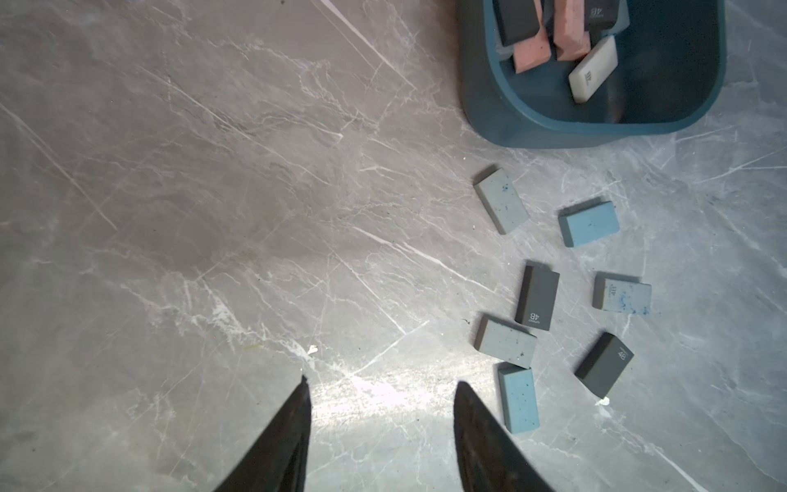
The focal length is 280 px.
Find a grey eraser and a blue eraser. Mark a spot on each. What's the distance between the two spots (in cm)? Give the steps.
Grey eraser: pixel (496, 190), depth ≈ 21.5 cm
Blue eraser: pixel (591, 224), depth ≈ 22.5 cm
Gap across the image ≈ 8.6 cm
Depth gap = 22.5 − 21.5 = 1.0 cm
Distance = √(gap across the image² + depth gap²) = √(8.6² + 1.0²) = 8.7 cm
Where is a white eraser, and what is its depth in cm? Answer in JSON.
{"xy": [597, 65], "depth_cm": 21.8}
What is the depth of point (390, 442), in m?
0.21
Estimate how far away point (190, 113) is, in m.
0.20
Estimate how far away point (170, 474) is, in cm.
19.3
